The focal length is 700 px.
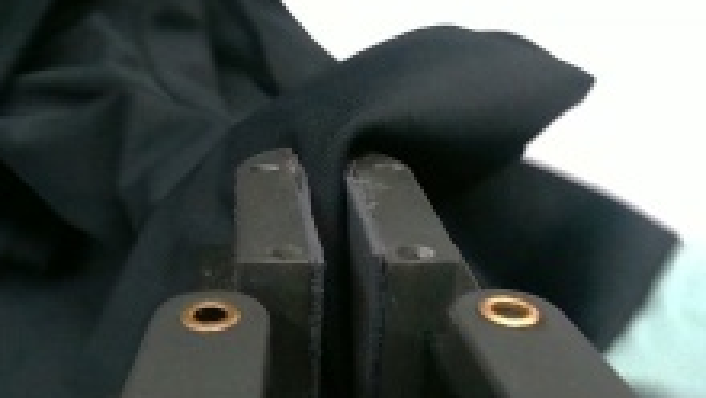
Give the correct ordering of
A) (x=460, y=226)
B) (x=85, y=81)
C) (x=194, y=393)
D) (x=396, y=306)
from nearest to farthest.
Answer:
(x=194, y=393) < (x=396, y=306) < (x=460, y=226) < (x=85, y=81)

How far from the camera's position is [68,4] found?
19.8 centimetres

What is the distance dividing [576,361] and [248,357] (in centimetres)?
3.1

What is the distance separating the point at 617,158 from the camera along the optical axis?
25.7 centimetres

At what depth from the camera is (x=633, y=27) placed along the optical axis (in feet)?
1.103

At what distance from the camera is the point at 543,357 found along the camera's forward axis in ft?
0.221

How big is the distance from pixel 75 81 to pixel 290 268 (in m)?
0.131

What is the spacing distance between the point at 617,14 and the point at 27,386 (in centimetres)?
30.2

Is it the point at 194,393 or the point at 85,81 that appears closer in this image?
the point at 194,393

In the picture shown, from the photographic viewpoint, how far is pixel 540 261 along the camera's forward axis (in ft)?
0.554

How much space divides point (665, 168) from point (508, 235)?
0.112 metres

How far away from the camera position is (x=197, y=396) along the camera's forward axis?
0.197 feet

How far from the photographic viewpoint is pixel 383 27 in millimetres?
342

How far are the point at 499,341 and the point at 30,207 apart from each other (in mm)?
179

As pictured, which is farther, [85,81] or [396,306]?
[85,81]

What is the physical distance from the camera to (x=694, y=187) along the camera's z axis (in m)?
0.244

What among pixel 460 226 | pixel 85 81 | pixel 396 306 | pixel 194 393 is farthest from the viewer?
pixel 85 81

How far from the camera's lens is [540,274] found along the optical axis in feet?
0.554

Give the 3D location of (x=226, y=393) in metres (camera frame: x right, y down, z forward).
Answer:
(-0.011, 0.017, 0.061)

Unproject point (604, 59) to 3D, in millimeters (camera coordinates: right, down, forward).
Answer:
(105, -59, 312)

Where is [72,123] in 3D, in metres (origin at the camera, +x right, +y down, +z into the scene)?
(-0.076, -0.021, 0.182)

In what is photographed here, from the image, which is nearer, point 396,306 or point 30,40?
point 396,306

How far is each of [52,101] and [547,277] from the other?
13.7cm
